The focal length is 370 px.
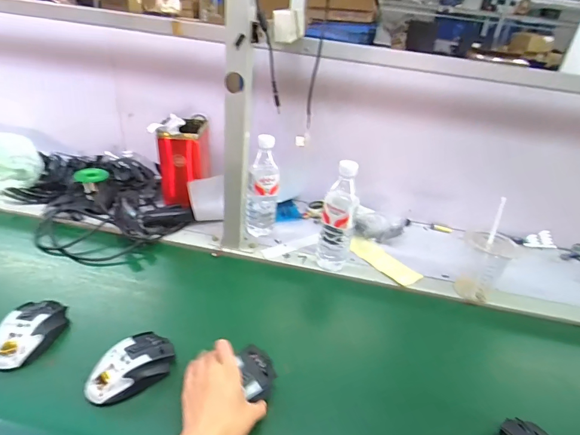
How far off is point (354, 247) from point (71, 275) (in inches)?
22.69

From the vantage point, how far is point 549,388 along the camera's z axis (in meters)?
0.666

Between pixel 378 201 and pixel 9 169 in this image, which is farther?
pixel 378 201

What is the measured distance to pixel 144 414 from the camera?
1.530 ft

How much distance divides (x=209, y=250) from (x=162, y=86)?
18.30 inches

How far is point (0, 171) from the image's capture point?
0.880 metres

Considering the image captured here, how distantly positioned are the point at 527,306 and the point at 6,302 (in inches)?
37.14

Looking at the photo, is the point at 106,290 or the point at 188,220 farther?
the point at 188,220

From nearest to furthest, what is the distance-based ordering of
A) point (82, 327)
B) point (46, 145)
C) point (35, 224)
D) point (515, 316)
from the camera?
point (82, 327)
point (515, 316)
point (35, 224)
point (46, 145)

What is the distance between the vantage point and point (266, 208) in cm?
80.3

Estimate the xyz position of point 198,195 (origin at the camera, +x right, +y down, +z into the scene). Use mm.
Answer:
(-199, -49, 799)

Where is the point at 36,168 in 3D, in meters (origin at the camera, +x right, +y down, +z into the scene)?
(-0.621, -0.121, 0.897)

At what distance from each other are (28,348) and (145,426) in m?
0.211

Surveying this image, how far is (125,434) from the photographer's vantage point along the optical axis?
44.2 cm

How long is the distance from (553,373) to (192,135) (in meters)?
0.849

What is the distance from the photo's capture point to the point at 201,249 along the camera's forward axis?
765mm

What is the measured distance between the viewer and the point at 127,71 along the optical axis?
0.924 m

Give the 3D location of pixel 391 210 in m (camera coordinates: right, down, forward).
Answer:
(0.299, -0.022, 1.074)

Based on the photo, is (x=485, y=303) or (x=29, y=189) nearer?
(x=485, y=303)

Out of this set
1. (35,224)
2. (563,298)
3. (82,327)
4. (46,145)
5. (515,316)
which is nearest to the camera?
(82,327)

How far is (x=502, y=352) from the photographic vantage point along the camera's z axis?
68.9 centimetres

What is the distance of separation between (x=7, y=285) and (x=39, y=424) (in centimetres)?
29.9

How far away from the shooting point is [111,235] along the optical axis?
2.545 feet
